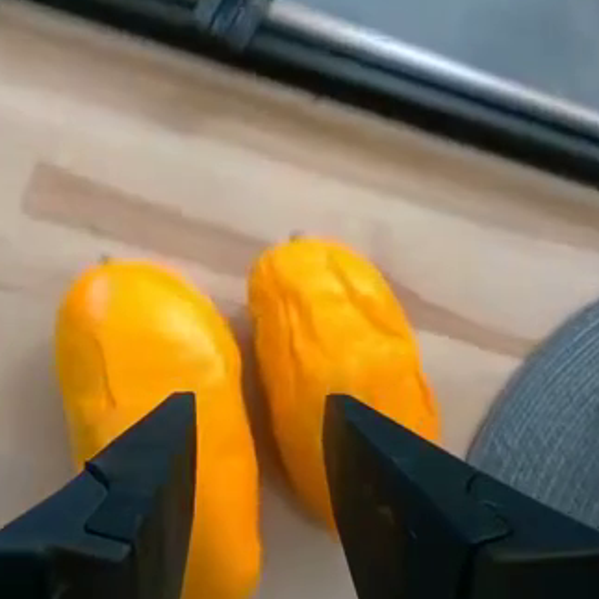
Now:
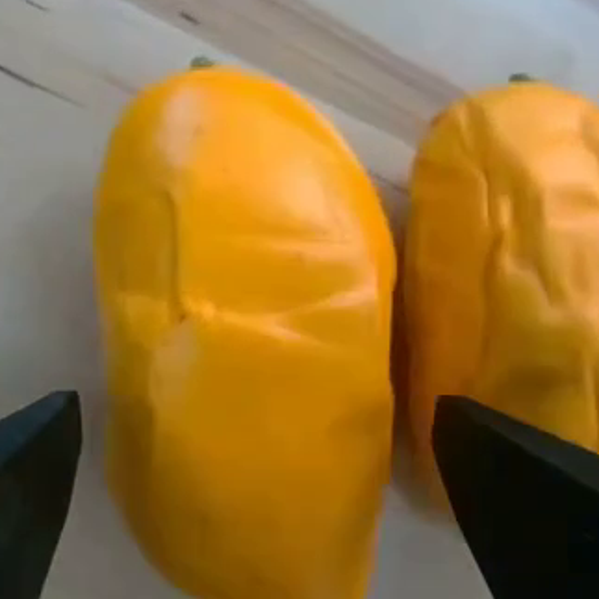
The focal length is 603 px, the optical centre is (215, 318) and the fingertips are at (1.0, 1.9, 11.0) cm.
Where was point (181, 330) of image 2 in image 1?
[114, 412]
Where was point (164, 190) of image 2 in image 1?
[94, 336]
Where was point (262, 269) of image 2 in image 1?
[156, 370]
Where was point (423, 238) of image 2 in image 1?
[260, 335]
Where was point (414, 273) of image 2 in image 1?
[257, 358]
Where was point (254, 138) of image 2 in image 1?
[140, 297]
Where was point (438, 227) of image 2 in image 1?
[265, 327]
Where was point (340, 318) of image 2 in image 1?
[207, 389]
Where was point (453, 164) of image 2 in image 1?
[263, 290]
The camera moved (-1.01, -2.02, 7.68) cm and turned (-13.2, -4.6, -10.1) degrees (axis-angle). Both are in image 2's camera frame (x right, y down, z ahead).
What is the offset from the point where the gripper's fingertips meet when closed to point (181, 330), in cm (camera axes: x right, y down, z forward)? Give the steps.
Match in image 1: (114, 412)
Lens distortion: small
With the camera's turn undone = (114, 412) rotated by (13.2, 4.6, 10.1) degrees = (161, 258)
Parallax in y = 258 - 330 = -72 px
Pixels from centre = 258 - 318 = -60 px
Depth = (focal length * move down - pixels from centre * move ahead) / parallax = (603 * (-2.02) - (-60) * 7.68) / (-72) = (-1218.06 - (-460.8)) / (-72) = -757.26 / (-72) = 10.5 cm
Right of the camera = (x - centre x) * depth / focal length = (181 - 215) * 10.5 / 603 = -0.6 cm
Down from the camera = (y - centre y) * depth / focal length = (330 - 318) * 10.5 / 603 = 0.2 cm
Offset = (right, down, depth) - fingertips = (-0.6, 0.2, 10.5) - (1.0, 1.9, 11.0) = (-1.6, -1.7, -0.5) cm
Would the fingertips close on that exact spot? maybe
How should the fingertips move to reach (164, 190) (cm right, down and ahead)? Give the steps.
Match in image 1: (94, 336)
Lens distortion: small
With the camera's turn undone = (94, 336) rotated by (13.2, 4.6, 10.1) degrees = (152, 179)
Parallax in x = 152 - 164 = -12 px
Pixels from centre = 152 - 215 = -63 px
Depth = (focal length * move right - pixels from centre * move ahead) / parallax = (603 * (-1.01) - (-63) * 7.68) / (-12) = (-609.03 - (-483.84)) / (-12) = -125.19 / (-12) = 10.4 cm
Right of the camera = (x - centre x) * depth / focal length = (164 - 215) * 10.4 / 603 = -0.9 cm
Down from the camera = (y - centre y) * depth / focal length = (190 - 318) * 10.4 / 603 = -2.2 cm
Offset = (right, down, depth) - fingertips = (-0.9, -2.2, 10.4) - (1.0, 1.9, 11.0) = (-1.9, -4.1, -0.6) cm
Would the fingertips close on that exact spot? no
